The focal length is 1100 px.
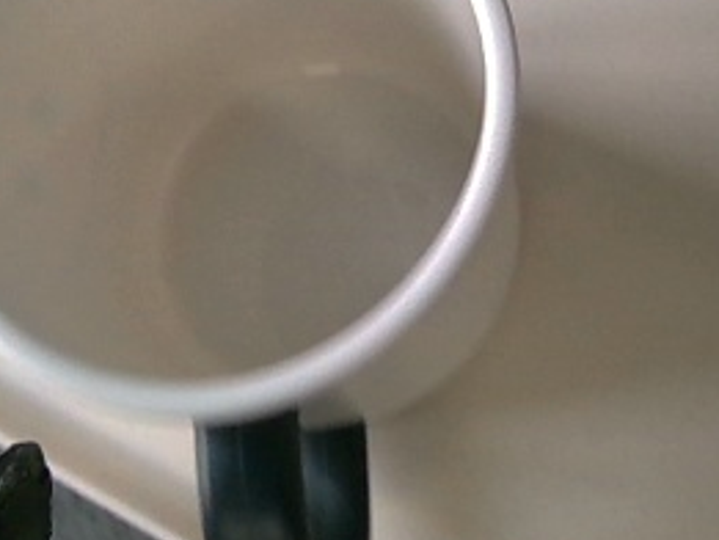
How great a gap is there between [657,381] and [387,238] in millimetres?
66

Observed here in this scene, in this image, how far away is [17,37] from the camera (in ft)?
0.614

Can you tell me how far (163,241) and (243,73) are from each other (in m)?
0.042

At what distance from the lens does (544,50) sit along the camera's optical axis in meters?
0.250

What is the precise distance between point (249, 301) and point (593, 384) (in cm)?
7.8

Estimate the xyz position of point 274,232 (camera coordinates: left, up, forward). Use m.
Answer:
(0.019, 0.009, 0.251)

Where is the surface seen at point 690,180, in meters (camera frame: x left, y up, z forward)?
(-0.072, 0.020, 0.236)

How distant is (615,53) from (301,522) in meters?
0.137

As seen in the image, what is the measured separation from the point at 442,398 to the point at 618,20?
95mm

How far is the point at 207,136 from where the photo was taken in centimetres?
25.7

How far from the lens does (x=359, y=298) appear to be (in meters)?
0.243

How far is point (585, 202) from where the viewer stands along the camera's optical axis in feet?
0.786

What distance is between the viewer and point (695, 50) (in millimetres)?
243

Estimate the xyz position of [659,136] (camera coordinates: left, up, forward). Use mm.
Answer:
(-67, 30, 240)

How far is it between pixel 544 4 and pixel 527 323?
0.076 metres

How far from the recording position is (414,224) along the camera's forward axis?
245mm

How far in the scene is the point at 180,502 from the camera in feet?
0.784

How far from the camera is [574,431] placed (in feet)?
0.751
